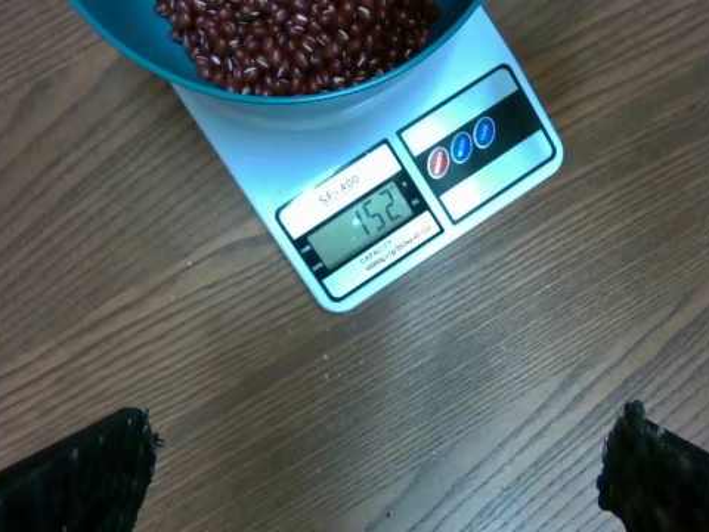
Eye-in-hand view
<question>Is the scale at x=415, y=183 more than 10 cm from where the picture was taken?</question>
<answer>Yes</answer>
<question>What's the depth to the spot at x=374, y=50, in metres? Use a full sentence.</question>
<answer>Measured from the camera, the spot at x=374, y=50 is 0.203 m away.</answer>
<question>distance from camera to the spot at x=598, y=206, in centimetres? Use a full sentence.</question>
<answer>In this image, the depth of the spot at x=598, y=206 is roughly 26.3 cm.</answer>
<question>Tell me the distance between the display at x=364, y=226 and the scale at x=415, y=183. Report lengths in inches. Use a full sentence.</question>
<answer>The actual distance between the display at x=364, y=226 and the scale at x=415, y=183 is close to 1.4 in.</answer>
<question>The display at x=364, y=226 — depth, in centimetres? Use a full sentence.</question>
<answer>The display at x=364, y=226 is at a depth of 24.8 cm.</answer>
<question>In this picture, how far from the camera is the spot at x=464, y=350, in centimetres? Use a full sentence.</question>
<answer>Looking through the camera, the spot at x=464, y=350 is about 26.3 cm away.</answer>
